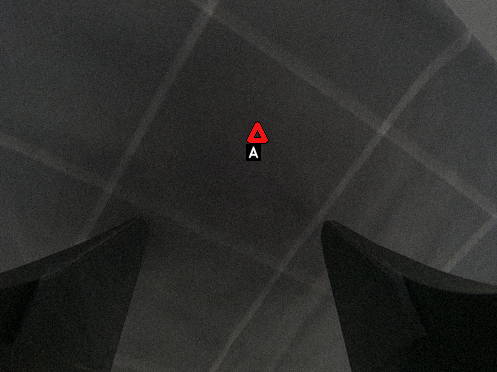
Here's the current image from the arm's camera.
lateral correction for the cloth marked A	right: 1.1 centimeters
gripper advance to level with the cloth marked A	2.6 centimeters
